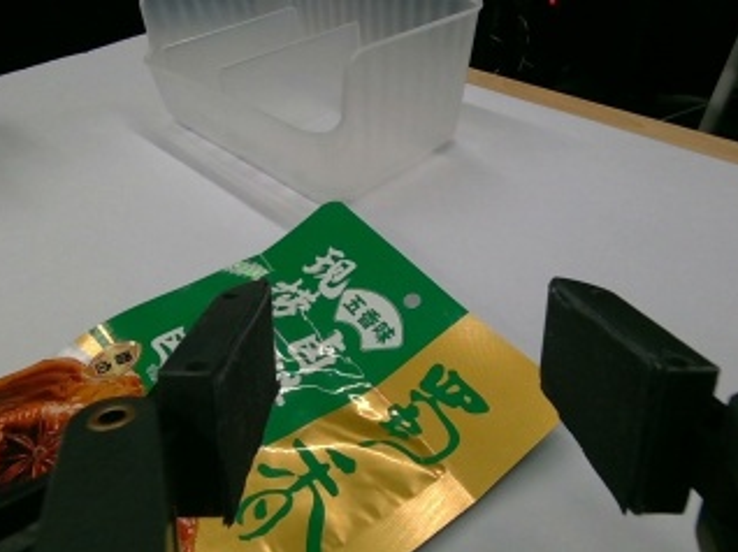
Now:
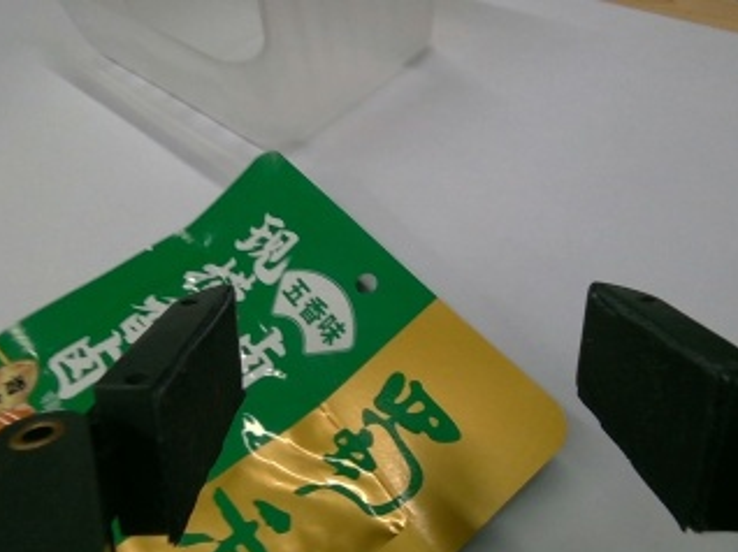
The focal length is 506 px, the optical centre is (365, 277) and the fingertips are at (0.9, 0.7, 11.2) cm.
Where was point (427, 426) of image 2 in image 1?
[462, 402]
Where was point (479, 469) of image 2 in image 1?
[502, 433]
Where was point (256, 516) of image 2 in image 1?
[328, 460]
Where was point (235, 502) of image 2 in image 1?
[311, 449]
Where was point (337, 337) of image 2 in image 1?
[389, 338]
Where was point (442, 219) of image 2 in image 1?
[466, 264]
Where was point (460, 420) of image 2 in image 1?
[488, 398]
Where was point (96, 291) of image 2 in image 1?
[185, 295]
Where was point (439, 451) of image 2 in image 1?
[472, 419]
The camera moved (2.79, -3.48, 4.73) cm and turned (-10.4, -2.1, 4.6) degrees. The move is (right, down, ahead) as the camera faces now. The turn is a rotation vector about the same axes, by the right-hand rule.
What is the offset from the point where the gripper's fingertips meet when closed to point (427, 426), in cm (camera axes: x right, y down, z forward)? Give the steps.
Same point in image 1: (462, 402)
Lens distortion: small
Without the rotation = (462, 402) rotated by (10.4, 2.1, -4.6) degrees = (485, 300)
Parallax in y = 300 - 426 = -126 px
Pixels from centre = 300 - 277 = 23 px
Depth = (focal length · move down - pixels from centre · move ahead) / parallax = (506 · (-3.48) - 23 · 4.73) / (-126) = (-1760.88 - 108.79) / (-126) = -1869.67 / (-126) = 14.8 cm
Right of the camera = (x - centre x) · depth / focal length = (427 - 365) · 14.8 / 506 = 1.8 cm
Down from the camera = (y - centre y) · depth / focal length = (426 - 277) · 14.8 / 506 = 4.4 cm
Offset = (right, down, depth) - fingertips = (1.8, 4.4, 14.8) - (0.9, 0.7, 11.2) = (0.9, 3.7, 3.6) cm
If I closed now, would that point be between the fingertips? no
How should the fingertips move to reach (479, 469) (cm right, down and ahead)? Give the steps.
Same point in image 1: (502, 433)
Lens distortion: small
Without the rotation = (502, 433) rotated by (10.4, 2.1, -4.6) degrees = (525, 326)
Parallax in y = 326 - 469 = -143 px
Pixels from centre = 326 - 277 = 49 px
Depth = (focal length · move down - pixels from centre · move ahead) / parallax = (506 · (-3.48) - 49 · 4.73) / (-143) = (-1760.88 - 231.77) / (-143) = -1992.65 / (-143) = 13.9 cm
Right of the camera = (x - centre x) · depth / focal length = (479 - 365) · 13.9 / 506 = 3.1 cm
Down from the camera = (y - centre y) · depth / focal length = (469 - 277) · 13.9 / 506 = 5.3 cm
Offset = (right, down, depth) - fingertips = (3.1, 5.3, 13.9) - (0.9, 0.7, 11.2) = (2.2, 4.6, 2.7) cm
If I closed now, would that point be between the fingertips? no
